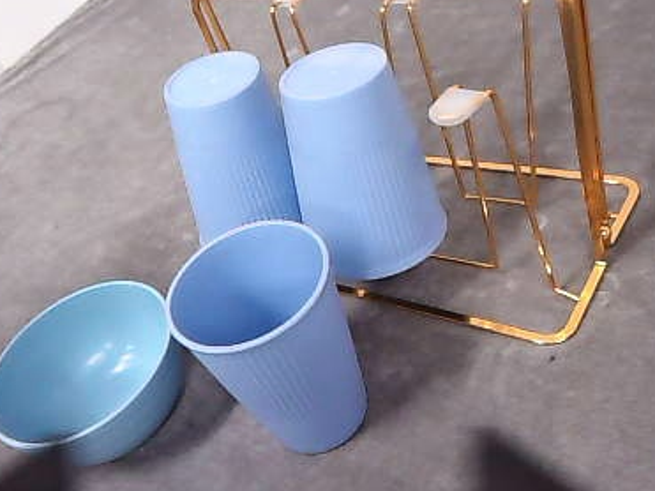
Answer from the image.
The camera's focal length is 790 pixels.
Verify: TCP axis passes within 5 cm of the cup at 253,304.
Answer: no
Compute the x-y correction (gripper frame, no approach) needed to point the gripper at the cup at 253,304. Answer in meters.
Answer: left: 0.01 m, down: 0.10 m
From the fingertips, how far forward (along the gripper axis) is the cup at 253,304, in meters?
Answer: approx. 0.29 m
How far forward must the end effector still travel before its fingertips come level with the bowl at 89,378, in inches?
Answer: approx. 14 in
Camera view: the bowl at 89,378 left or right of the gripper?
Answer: left
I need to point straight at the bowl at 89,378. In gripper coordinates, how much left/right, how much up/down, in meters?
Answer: left: 0.12 m, down: 0.18 m
